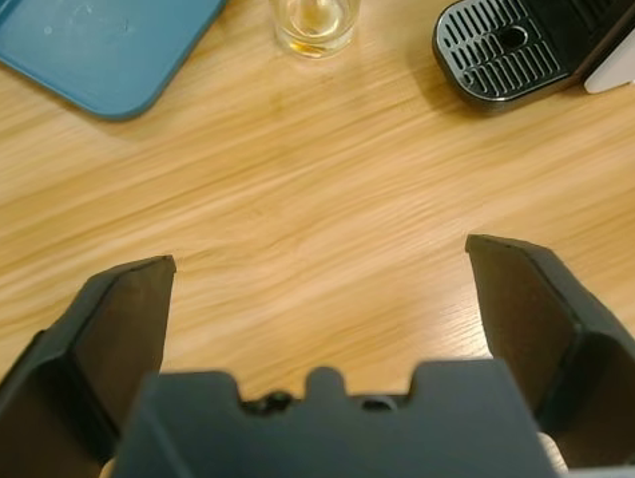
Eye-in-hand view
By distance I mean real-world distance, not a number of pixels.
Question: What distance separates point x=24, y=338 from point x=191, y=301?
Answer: 11.9 centimetres

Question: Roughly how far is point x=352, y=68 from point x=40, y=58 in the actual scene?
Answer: 24.3 centimetres

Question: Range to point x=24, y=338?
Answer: 27.3 centimetres

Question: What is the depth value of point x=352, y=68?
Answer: 32.4 centimetres

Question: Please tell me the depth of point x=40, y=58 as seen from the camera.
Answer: 32.6 centimetres

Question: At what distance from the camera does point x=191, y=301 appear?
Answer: 27.8 centimetres

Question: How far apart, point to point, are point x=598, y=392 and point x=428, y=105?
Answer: 27.7 centimetres

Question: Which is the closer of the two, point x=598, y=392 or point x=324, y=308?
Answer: point x=598, y=392

